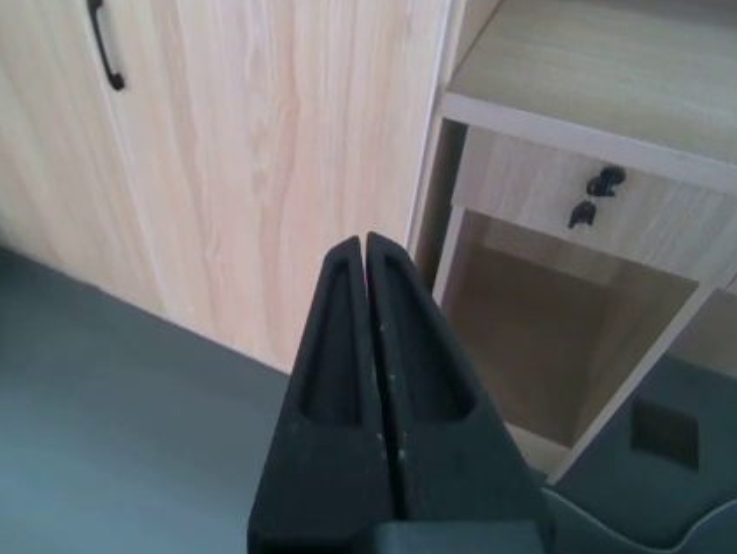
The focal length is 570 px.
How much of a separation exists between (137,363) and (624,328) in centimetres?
80.4

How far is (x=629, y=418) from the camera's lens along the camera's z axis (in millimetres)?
1117

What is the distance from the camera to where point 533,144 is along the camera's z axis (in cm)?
57.7

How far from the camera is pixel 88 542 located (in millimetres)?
822

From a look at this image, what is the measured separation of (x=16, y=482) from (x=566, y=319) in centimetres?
98.1

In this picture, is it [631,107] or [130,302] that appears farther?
[130,302]

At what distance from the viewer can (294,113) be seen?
0.62 metres

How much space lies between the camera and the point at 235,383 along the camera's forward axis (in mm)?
1002

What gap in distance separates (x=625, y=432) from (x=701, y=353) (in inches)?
9.36

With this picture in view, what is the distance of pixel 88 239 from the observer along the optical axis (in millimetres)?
933

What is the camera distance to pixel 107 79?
0.65m

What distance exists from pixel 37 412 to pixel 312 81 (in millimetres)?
757

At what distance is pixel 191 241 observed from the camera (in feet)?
2.74

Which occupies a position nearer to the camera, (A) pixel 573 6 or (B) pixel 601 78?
(B) pixel 601 78

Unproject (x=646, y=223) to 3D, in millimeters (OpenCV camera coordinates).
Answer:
(274, -53, 601)

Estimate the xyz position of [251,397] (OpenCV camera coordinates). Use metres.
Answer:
(-0.206, 0.210, 0.990)

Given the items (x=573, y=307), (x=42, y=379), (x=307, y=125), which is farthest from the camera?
(x=573, y=307)

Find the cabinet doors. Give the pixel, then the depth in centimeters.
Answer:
(237, 113), 64.7 centimeters
